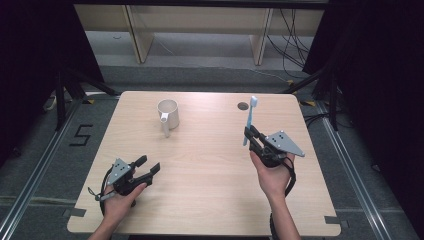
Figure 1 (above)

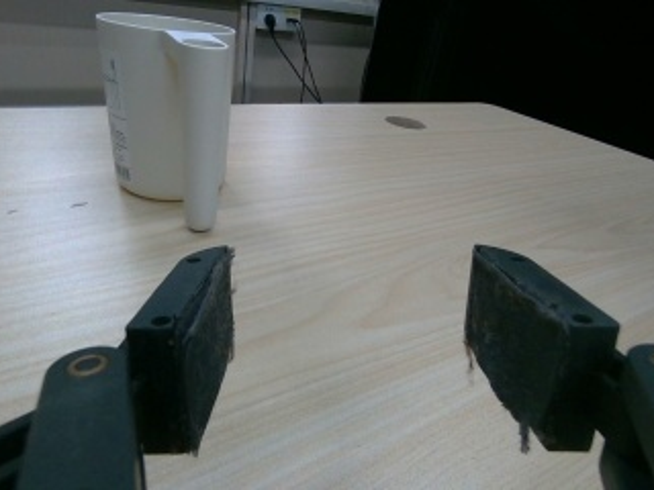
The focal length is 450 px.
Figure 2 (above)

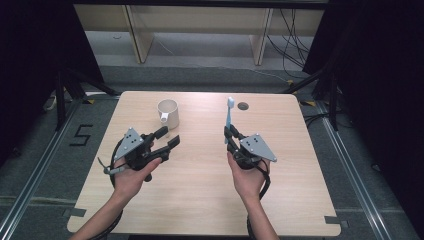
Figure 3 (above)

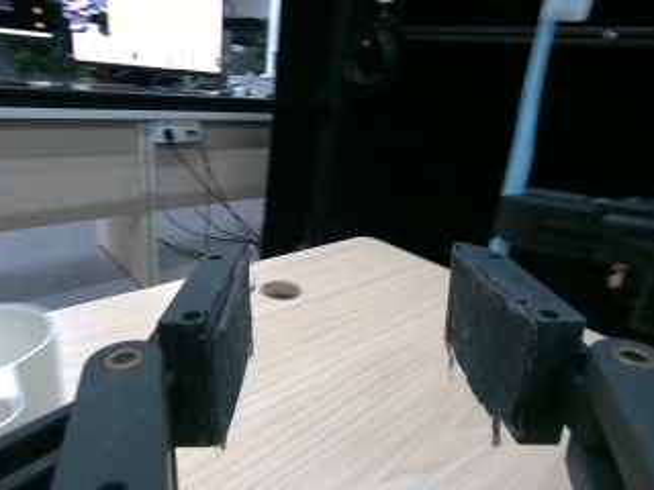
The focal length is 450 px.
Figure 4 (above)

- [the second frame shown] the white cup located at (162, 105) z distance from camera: 23.6 cm
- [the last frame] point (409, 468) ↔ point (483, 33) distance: 115.7 cm
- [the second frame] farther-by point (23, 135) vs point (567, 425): 25.8 cm
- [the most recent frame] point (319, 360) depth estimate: 42.1 cm
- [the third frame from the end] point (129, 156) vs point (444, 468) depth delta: 11.0 cm
